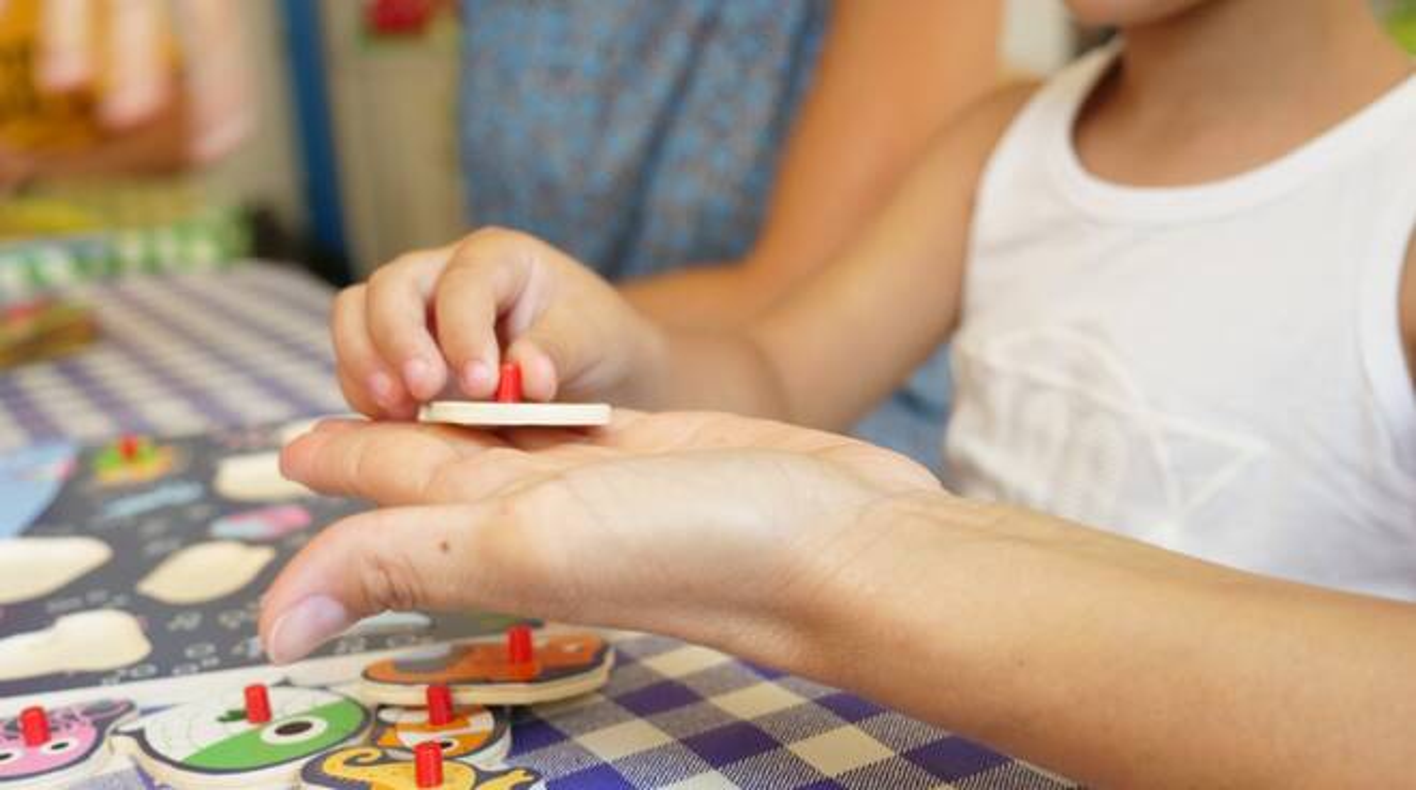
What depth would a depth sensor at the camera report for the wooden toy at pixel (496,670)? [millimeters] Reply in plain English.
The depth is 529 mm.
